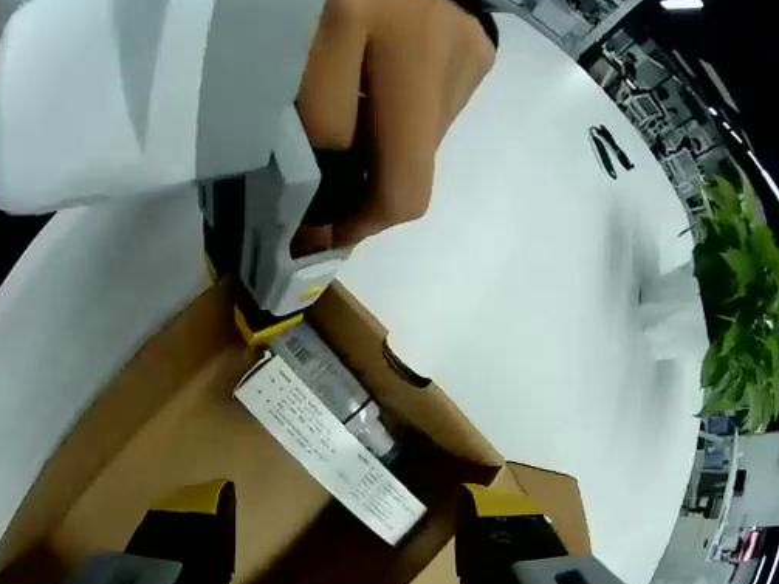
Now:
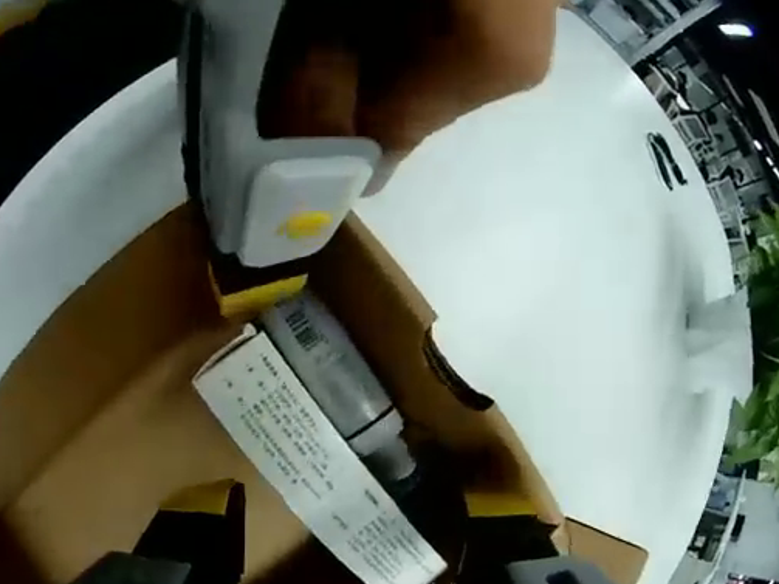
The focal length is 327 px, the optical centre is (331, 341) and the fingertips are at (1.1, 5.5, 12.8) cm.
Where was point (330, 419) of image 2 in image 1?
[329, 408]
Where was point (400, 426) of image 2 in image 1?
[377, 412]
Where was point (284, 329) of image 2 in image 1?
[285, 350]
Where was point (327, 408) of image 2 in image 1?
[325, 401]
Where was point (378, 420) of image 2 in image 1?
[361, 409]
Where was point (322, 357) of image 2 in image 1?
[316, 368]
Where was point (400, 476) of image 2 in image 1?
[384, 450]
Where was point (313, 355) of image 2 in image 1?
[309, 367]
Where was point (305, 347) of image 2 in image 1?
[303, 362]
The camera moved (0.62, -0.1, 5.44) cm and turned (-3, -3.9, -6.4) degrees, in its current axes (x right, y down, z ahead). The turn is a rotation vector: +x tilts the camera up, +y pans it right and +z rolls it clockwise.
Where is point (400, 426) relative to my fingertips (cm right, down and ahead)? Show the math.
In image 1: (377, 412)
Lens distortion: small
With the camera's turn undone = (377, 412) rotated by (3, 3.9, 6.4) degrees = (392, 401)
Parallax in y = 401 - 426 = -25 px
Pixels from centre = 401 - 341 = 60 px
Depth = (focal length * move down - pixels from centre * move ahead) / parallax = (327 * (-0.1) - 60 * 5.44) / (-25) = (-32.7 - 326.4) / (-25) = -359.1 / (-25) = 14.4 cm
Right of the camera: about 3.2 cm
Down from the camera: about 3.9 cm
Offset = (right, down, depth) - fingertips = (3.2, 3.9, 14.4) - (1.1, 5.5, 12.8) = (2.1, -1.6, 1.6) cm
Between the fingers? no
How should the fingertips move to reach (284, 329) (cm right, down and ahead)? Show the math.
In image 1: (285, 350)
Lens distortion: small
With the camera's turn undone = (285, 350) rotated by (3, 3.9, 6.4) degrees = (308, 329)
Parallax in x = 308 - 284 = 24 px
Pixels from centre = 308 - 331 = -23 px
Depth = (focal length * move right - pixels from centre * move ahead) / parallax = (327 * 0.62 - (-23) * 5.44) / 24 = (202.74 - (-125.12)) / 24 = 327.86 / 24 = 13.7 cm
Right of the camera = (x - centre x) * depth / focal length = (284 - 331) * 13.7 / 327 = -2.0 cm
Down from the camera = (y - centre y) * depth / focal length = (329 - 341) * 13.7 / 327 = -0.5 cm
Offset = (right, down, depth) - fingertips = (-2.0, -0.5, 13.7) - (1.1, 5.5, 12.8) = (-3.1, -6.0, 0.9) cm
Between the fingers? no
